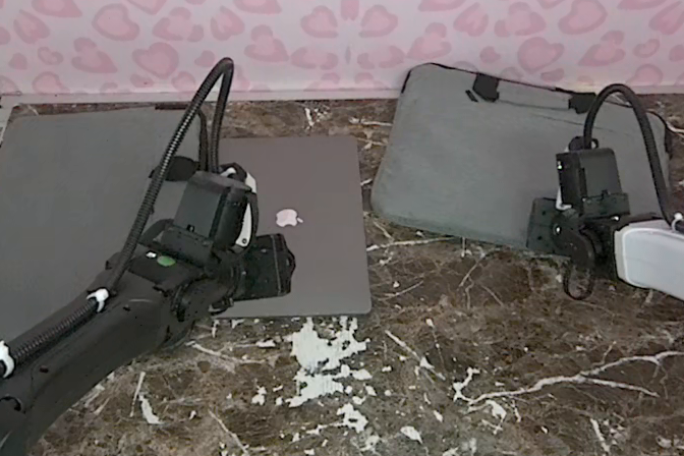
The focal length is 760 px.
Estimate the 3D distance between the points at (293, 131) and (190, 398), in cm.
44.6
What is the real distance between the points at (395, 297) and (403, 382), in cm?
11.8
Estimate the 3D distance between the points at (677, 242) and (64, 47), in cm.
92.4
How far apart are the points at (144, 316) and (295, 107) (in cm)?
68.0
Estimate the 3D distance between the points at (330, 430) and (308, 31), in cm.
59.5
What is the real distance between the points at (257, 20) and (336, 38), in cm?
12.7
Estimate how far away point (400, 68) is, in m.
1.235
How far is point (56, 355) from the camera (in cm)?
51.9
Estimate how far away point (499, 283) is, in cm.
101.4
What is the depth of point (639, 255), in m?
0.705
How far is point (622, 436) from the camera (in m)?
0.885
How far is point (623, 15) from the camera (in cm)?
115.9
